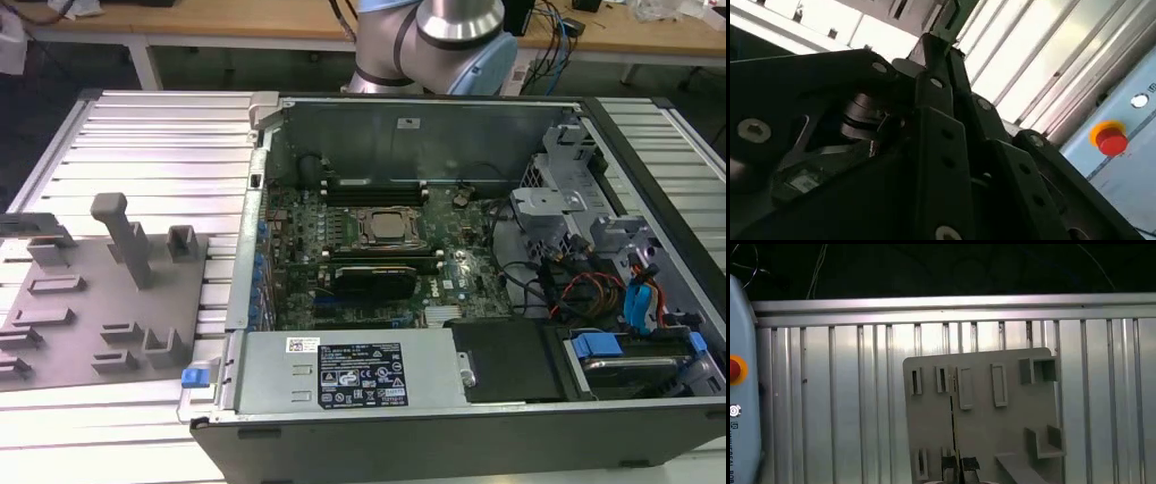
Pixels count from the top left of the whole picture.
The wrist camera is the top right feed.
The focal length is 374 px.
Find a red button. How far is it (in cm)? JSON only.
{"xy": [1110, 137], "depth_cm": 38.0}
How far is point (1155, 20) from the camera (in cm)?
37.1
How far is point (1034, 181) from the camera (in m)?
0.090
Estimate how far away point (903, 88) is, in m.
0.117
